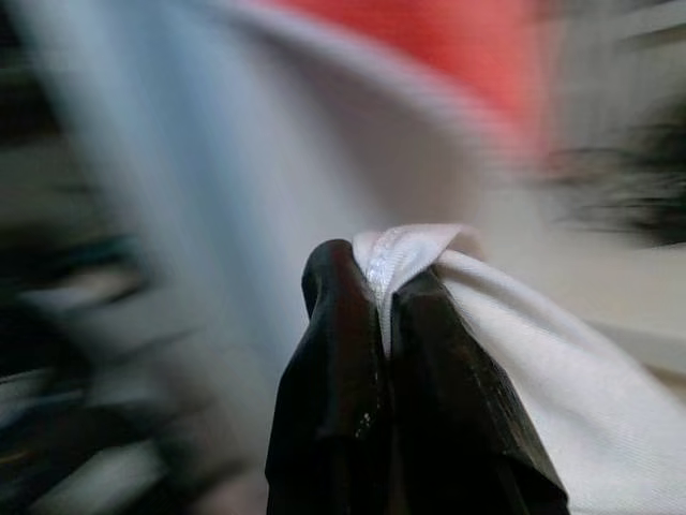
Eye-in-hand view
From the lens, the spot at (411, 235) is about 0.09 m away.
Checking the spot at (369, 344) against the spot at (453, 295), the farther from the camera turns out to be the spot at (453, 295).
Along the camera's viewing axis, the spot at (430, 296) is 0.07 m out.
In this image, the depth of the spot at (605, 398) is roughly 0.08 m.
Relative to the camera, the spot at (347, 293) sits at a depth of 0.07 m.
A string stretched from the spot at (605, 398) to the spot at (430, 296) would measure 0.04 m.
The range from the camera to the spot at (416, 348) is 0.07 m.
